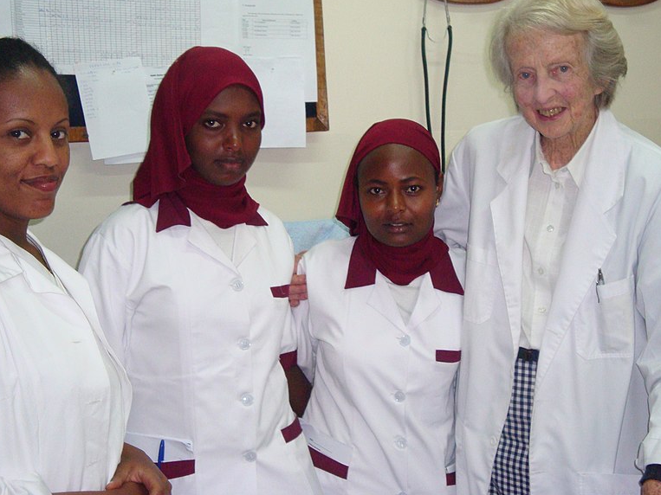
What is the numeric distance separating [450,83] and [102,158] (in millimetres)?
1188

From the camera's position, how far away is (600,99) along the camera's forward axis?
154cm

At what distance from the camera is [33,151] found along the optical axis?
1023 mm

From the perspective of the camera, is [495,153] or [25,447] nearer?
[25,447]

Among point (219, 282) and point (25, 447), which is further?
point (219, 282)

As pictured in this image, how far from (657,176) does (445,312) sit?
53 centimetres

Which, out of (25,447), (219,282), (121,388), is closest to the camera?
(25,447)

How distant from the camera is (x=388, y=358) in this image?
58.9 inches

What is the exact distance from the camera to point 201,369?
1.37 metres

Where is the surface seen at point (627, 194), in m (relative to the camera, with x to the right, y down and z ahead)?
(0.63, -0.11, 1.43)

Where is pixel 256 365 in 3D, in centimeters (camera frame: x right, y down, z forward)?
(-16, 25, 142)

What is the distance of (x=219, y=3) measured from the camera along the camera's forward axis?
1964 mm

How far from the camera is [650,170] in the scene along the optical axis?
4.63 ft

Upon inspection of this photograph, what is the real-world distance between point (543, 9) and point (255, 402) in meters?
1.04

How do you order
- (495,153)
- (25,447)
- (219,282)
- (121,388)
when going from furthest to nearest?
1. (495,153)
2. (219,282)
3. (121,388)
4. (25,447)

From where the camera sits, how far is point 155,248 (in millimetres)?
1379

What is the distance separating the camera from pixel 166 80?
1469 millimetres

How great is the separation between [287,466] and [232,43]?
4.02 feet

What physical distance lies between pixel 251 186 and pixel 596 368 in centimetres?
116

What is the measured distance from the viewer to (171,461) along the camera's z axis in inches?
53.3

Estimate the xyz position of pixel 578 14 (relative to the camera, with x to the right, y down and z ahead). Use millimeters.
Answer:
(526, -496, 1433)

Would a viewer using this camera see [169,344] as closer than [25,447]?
No

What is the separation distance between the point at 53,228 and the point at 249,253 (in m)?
0.74
